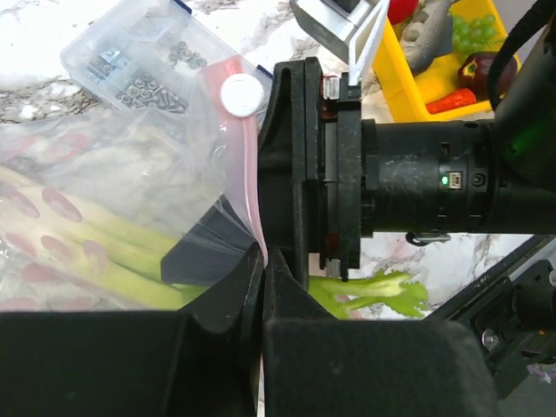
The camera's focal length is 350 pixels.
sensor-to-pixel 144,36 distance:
15 inches
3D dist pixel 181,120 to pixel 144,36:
4 inches
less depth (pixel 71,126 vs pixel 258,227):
pixel 258,227
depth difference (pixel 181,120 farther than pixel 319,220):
9 inches
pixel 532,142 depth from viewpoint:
5 inches
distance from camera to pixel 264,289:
4 inches
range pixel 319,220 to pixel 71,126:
12 inches
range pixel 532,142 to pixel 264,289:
4 inches
